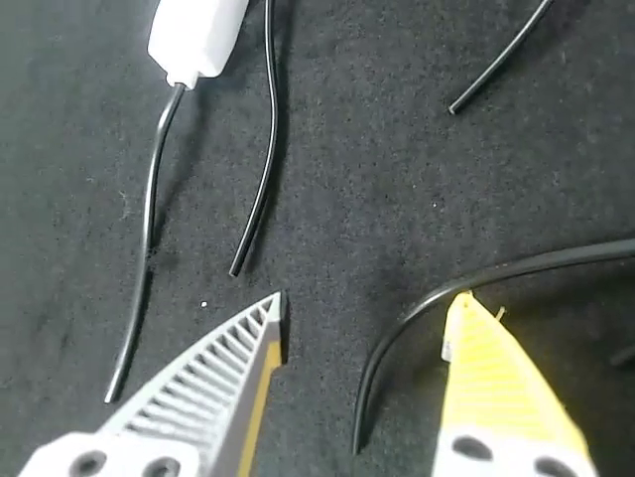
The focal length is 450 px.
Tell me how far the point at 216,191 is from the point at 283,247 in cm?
3.8

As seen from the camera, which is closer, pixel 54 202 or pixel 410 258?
pixel 410 258

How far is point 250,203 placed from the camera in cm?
17.3

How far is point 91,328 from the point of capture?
18.9 centimetres

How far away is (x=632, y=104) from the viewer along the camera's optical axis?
0.435ft

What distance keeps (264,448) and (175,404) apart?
7.8 cm

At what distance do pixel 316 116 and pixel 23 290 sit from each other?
0.155 m

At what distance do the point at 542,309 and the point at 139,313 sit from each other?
0.144 m

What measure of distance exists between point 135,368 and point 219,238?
0.199ft

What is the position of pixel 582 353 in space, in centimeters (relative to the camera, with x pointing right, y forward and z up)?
(7.6, 12.5, -3.3)

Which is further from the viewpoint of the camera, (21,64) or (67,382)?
(21,64)

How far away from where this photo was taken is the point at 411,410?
13.8 centimetres

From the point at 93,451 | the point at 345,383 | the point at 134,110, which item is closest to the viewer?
the point at 93,451

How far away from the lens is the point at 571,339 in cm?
12.7

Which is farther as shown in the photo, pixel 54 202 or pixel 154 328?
pixel 54 202

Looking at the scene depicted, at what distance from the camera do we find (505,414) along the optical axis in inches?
3.30

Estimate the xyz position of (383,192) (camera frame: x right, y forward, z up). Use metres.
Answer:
(0.026, 0.155, 0.014)

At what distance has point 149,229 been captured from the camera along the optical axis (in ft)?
0.609

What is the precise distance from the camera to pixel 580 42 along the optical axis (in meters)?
0.141

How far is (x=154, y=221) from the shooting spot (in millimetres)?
188

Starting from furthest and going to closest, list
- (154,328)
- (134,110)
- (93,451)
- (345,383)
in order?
(134,110) → (154,328) → (345,383) → (93,451)

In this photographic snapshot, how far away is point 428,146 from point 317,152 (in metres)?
0.039

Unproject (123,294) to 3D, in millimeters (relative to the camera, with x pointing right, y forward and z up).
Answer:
(-75, 186, -25)
